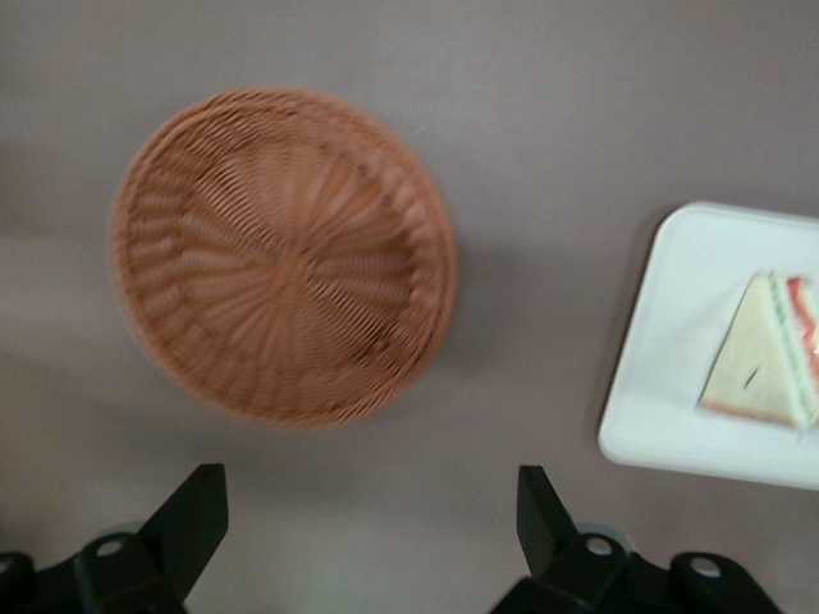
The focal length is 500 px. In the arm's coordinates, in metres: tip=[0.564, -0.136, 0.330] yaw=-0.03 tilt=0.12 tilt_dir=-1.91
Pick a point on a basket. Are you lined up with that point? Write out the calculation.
Basket: at (283, 239)
Going straight down, the gripper lands at: (410, 278)
Offset right in the picture ~ -0.117 m
Offset up in the picture ~ 0.034 m
Picture right, in the arm's axes = (cos(yaw), sin(yaw)) = (cos(-0.03), sin(-0.03)) = (1.000, -0.030)
Picture up, in the arm's axes = (-sin(yaw), cos(yaw)) = (0.030, 1.000)
Move = offset right * picture right + offset up * picture up = -0.117 * (1.000, -0.030) + 0.034 * (0.030, 1.000) = (-0.116, 0.038) m
New position = tip + move = (0.564, -0.136) + (-0.116, 0.038) = (0.448, -0.098) m
Length of the move = sqrt((-0.116)**2 + 0.038**2) = 0.122 m
Lined up (within 0.02 m)? 0.122 >= 0.02, so no
